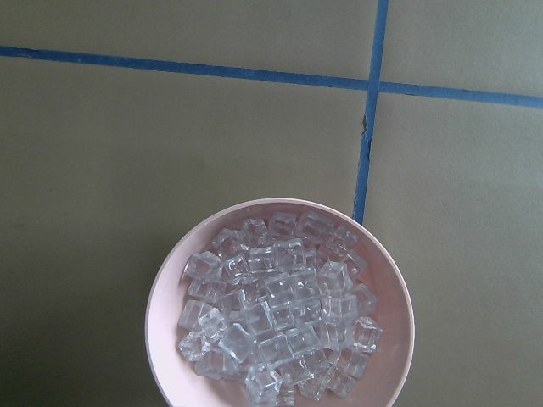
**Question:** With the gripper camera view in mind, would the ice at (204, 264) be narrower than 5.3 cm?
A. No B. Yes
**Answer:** B. Yes

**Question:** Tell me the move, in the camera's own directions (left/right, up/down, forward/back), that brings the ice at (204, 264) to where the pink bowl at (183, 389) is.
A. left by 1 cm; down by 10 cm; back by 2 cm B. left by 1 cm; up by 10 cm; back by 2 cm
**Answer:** A. left by 1 cm; down by 10 cm; back by 2 cm

